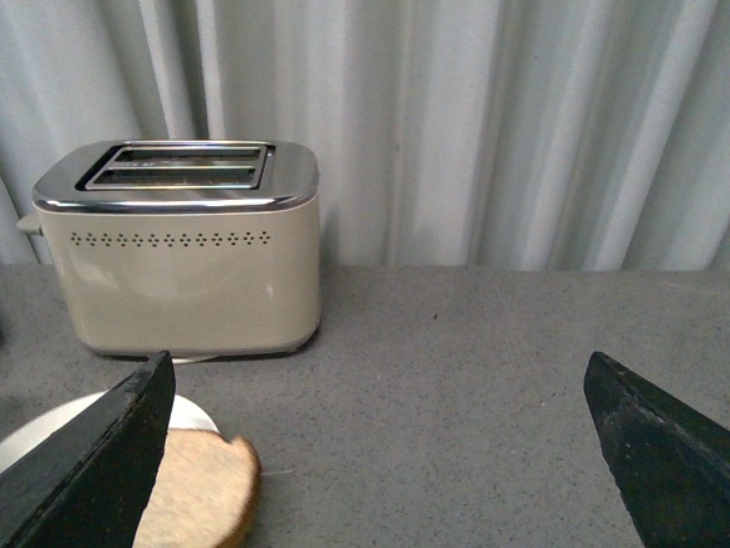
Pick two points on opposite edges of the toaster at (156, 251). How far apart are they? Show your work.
Actual size ≈ 23.7 cm
Edges: (50, 251), (318, 251)
Size in pixels = 318 − 50 = 268 px
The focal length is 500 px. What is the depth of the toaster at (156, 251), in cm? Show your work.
Distance from the camera = focal length × actual size ÷ size in pixels = 500 × 23.7 ÷ 268 = 44.2 cm
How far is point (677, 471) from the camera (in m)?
0.08
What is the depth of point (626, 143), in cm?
59.8
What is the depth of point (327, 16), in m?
0.54
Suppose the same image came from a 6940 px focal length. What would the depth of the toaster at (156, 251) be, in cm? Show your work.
Distance from the camera = focal length × actual size ÷ size in pixels = 6940 × 23.7 ÷ 268 = 613.7 cm
